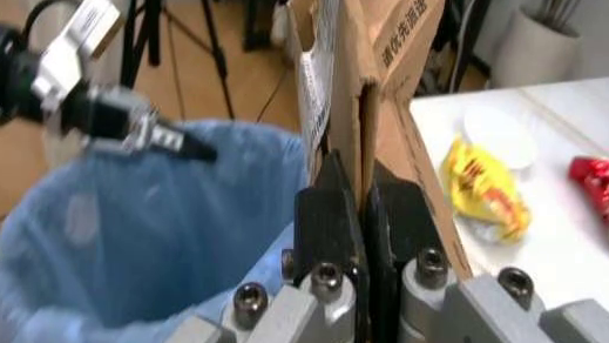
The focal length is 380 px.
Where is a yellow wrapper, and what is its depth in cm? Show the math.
Pixel: (482, 192)
Edges: (466, 217), (503, 165)
Span in the image = sqrt((503 - 466)**2 + (217 - 165)**2) = 64 px
Actual span ~ 6.3 cm
Distance = focal length * actual span / span in the image = 380 * 6.3 / 64 = 37.4 cm
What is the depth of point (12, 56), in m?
0.31
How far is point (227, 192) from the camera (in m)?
0.38
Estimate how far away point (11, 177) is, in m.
1.22
